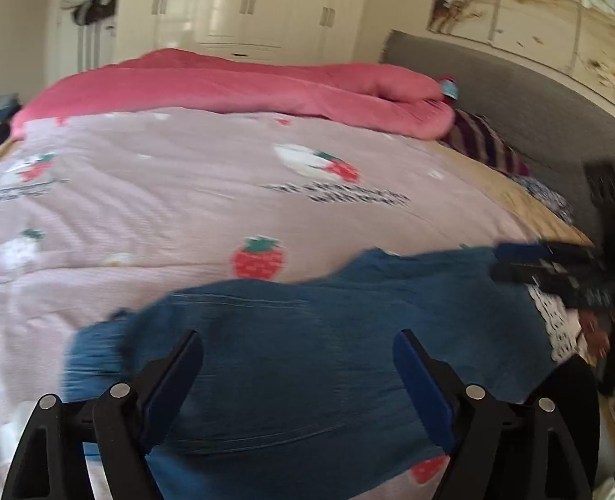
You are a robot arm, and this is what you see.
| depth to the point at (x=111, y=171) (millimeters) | 354 |
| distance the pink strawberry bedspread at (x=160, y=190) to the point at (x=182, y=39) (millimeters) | 2499 |
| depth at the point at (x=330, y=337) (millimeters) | 209 |
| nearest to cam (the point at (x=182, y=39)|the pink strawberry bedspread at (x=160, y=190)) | pink strawberry bedspread at (x=160, y=190) |
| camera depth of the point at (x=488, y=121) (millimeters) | 1187 |
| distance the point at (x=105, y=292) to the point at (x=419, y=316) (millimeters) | 292 |
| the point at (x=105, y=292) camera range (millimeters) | 206 |
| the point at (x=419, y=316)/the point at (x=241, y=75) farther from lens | point at (x=241, y=75) |
